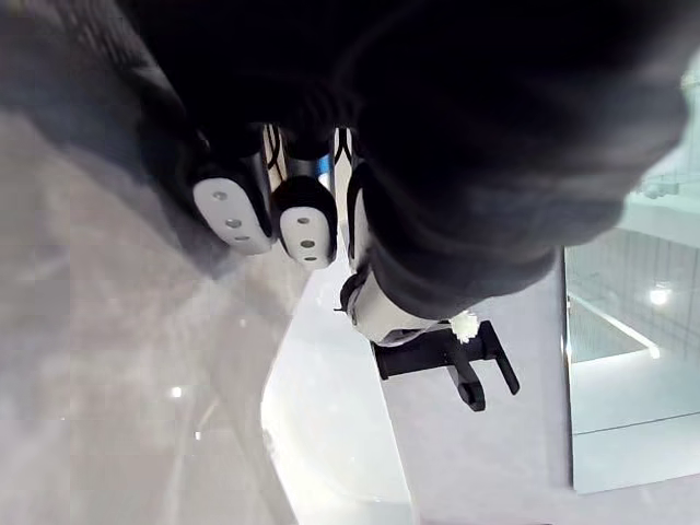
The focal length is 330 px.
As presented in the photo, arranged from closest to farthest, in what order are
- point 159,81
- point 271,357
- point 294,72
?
point 294,72 → point 159,81 → point 271,357

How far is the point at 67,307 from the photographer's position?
0.060 m

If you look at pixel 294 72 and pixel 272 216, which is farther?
pixel 272 216

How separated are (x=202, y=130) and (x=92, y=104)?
0.021m

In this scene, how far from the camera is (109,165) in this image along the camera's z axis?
73 millimetres

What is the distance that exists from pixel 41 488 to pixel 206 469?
0.045 meters

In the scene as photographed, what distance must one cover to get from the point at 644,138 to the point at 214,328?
0.110 meters

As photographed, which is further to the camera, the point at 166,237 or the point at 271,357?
the point at 271,357

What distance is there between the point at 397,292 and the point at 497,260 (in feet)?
0.082

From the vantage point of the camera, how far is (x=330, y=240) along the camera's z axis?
0.338 feet

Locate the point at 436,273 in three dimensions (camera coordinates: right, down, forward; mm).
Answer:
(16, 0, 67)

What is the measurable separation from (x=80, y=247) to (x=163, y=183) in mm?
31

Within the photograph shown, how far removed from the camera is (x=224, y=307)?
114mm

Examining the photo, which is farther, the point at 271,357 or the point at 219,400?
the point at 271,357

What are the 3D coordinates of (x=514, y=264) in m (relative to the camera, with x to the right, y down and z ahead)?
(0.029, -0.002, 0.062)

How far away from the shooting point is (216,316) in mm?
107

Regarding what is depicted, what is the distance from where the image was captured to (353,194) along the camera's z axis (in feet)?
0.258

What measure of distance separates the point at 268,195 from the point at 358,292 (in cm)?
4.0

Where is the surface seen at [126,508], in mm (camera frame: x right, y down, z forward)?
(-49, 49, 67)

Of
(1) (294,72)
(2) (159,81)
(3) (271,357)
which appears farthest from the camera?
(3) (271,357)

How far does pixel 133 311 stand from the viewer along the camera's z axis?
7.6cm

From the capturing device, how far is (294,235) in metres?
0.099

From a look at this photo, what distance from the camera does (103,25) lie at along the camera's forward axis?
0.232 feet
